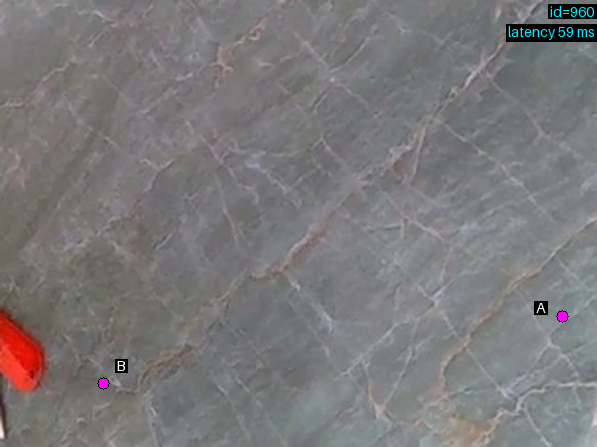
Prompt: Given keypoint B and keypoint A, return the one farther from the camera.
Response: keypoint B

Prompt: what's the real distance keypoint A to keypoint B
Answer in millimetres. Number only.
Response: 160

